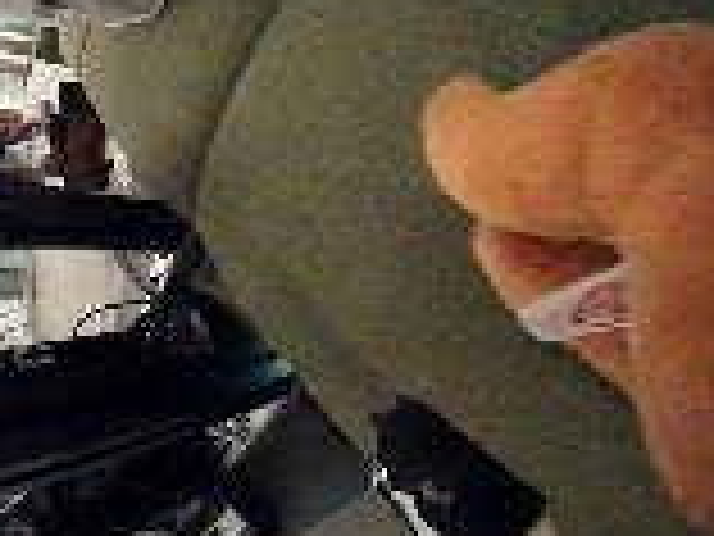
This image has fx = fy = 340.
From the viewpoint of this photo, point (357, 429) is 0.169 metres away.
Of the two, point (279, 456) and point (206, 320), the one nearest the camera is point (279, 456).
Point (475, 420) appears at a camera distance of 0.131 metres.
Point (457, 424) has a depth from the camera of 0.135 metres.
